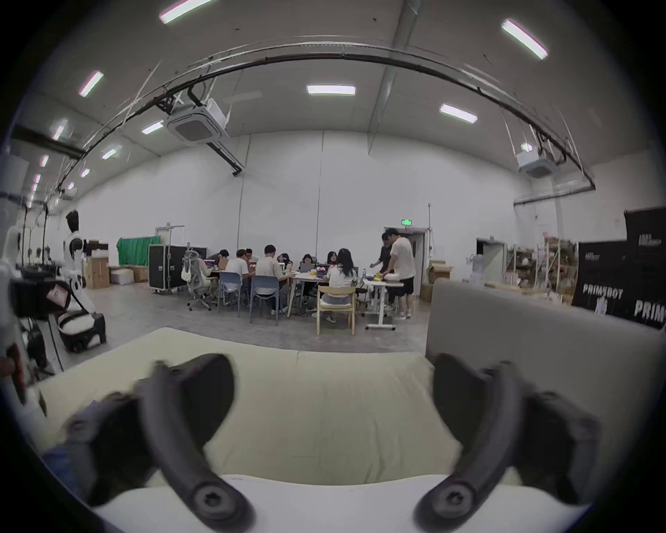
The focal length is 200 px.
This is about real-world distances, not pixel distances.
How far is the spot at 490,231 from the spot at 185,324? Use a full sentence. The distance from the spot at 490,231 to the spot at 185,324 is 9.43m.
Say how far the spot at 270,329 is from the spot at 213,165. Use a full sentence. A string stretched from the spot at 270,329 to the spot at 213,165 would measure 6.26m.
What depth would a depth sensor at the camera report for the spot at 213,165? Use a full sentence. In this image, the depth of the spot at 213,165 is roughly 5.59m.
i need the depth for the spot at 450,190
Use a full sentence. The spot at 450,190 has a depth from the camera of 5.85m.
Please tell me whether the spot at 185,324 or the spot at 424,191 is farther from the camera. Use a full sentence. Seen from the camera, of the spot at 185,324 and the spot at 424,191 the further one is the spot at 424,191.
